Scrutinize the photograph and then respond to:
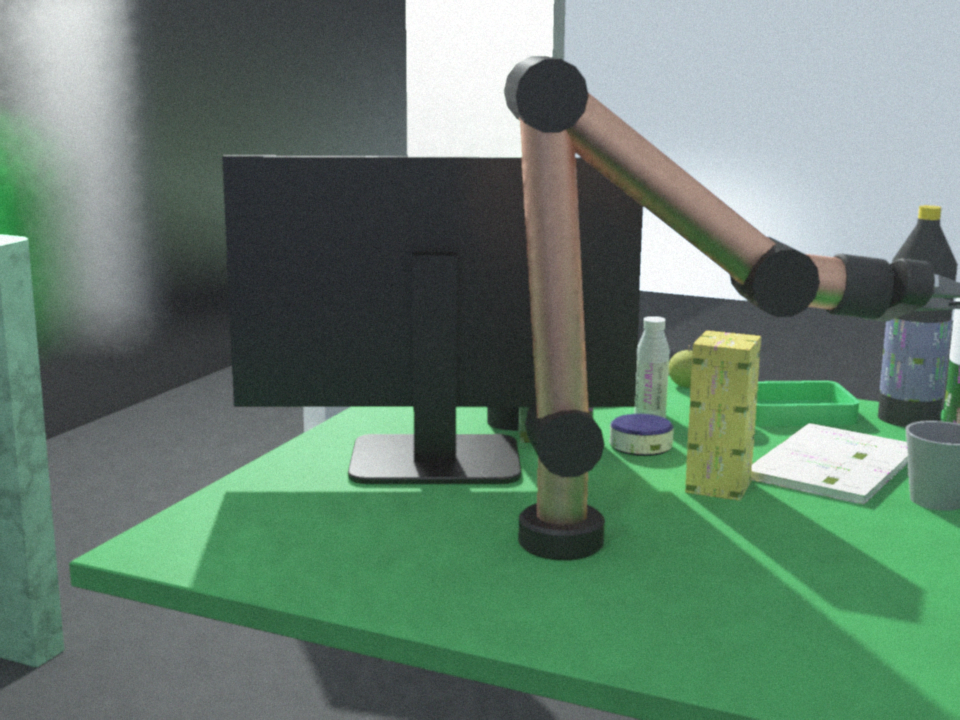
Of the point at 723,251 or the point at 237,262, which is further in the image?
the point at 237,262

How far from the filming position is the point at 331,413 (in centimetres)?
295.0

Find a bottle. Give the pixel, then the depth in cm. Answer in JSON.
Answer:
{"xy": [652, 369], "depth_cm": 182.9}

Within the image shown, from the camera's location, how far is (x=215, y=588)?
1.308 meters

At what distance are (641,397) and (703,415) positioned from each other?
1.013 ft

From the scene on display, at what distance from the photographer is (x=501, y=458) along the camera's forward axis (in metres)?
1.660

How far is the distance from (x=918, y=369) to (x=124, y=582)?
111.4 centimetres

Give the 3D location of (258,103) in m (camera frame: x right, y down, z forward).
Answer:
(-0.890, -1.031, 5.131)

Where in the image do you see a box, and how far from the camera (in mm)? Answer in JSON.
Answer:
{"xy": [722, 414], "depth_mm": 1532}

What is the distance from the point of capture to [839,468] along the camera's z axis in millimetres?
1627

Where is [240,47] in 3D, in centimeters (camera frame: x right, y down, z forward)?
(-93.4, -121.9, 498.0)

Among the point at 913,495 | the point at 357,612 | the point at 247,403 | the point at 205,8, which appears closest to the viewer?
the point at 357,612

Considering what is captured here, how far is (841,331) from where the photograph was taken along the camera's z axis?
580.6 centimetres

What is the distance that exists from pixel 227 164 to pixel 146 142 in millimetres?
3166

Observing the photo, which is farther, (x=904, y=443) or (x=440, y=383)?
(x=904, y=443)

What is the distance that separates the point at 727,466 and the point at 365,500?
440 mm

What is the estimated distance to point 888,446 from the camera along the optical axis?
1710 mm

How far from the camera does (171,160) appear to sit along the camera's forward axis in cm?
469.2

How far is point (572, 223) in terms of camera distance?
1.304 metres
